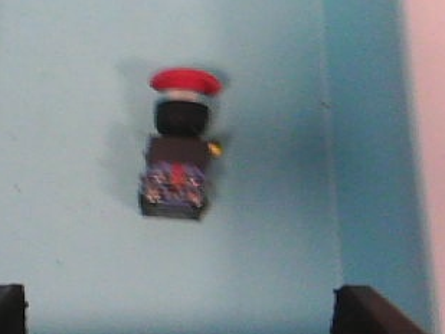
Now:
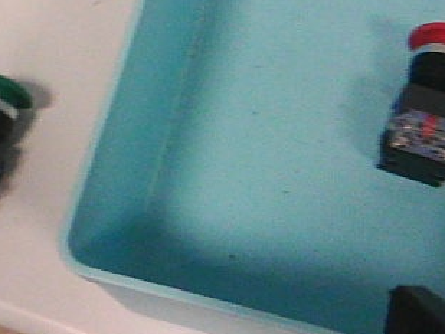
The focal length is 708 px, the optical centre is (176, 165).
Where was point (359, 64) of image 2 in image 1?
[112, 112]
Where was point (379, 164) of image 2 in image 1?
[143, 213]
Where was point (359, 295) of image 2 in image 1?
out of view
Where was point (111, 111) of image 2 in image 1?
out of view
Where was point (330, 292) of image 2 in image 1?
out of view
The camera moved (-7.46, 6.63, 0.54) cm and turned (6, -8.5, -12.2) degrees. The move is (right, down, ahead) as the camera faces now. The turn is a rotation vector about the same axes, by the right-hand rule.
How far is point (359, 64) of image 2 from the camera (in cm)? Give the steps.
In image 1: (112, 112)
Lens distortion: small
Without the rotation = (112, 112) rotated by (-6, 8.5, 12.2) degrees = (221, 185)
Parallax in x = 221 - 359 = -138 px
Pixels from centre = 221 - 176 = 45 px
Depth = (focal length × move right - pixels from centre × move ahead) / parallax = (708 × (-7.46) - 45 × 0.54) / (-138) = (-5281.68 - 24.3) / (-138) = -5305.98 / (-138) = 38.4 cm
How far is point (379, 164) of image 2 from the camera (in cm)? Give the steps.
In image 1: (143, 213)
Lens distortion: small
Without the rotation = (143, 213) rotated by (-6, 8.5, 12.2) degrees = (230, 291)
Parallax in x = 230 - 379 = -149 px
Pixels from centre = 230 - 176 = 54 px
Depth = (focal length × move right - pixels from centre × move ahead) / parallax = (708 × (-7.46) - 54 × 0.54) / (-149) = (-5281.68 - 29.16) / (-149) = -5310.84 / (-149) = 35.6 cm
